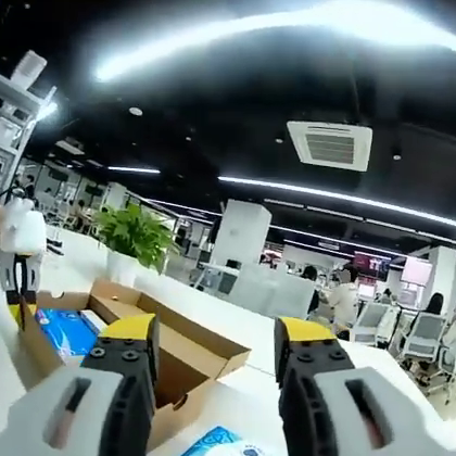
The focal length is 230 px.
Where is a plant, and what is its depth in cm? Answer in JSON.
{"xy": [129, 231], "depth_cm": 83.4}
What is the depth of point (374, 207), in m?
3.38
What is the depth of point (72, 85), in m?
2.71
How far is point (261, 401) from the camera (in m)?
0.32
